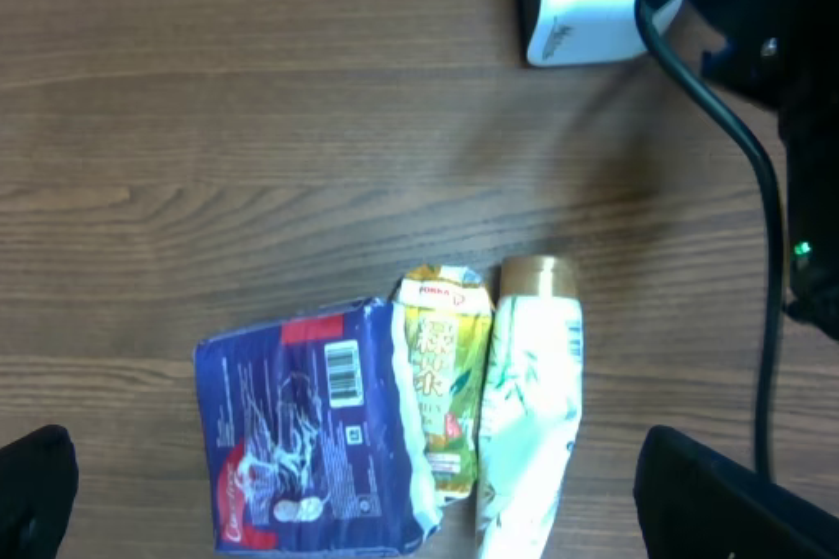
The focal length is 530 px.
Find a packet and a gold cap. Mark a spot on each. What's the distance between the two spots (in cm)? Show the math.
Packet: at (444, 300), depth ~ 32.6 cm
Gold cap: at (535, 276), depth ~ 32.1 cm
Offset in the image plane ~ 5.6 cm
Depth offset = 32.6 - 32.1 = 0.5 cm
Distance = sqrt(offset in the image plane**2 + depth offset**2) = sqrt(5.6**2 + 0.5**2) = 5.6 cm
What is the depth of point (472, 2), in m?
0.40
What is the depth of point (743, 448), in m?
0.34
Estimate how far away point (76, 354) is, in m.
0.37
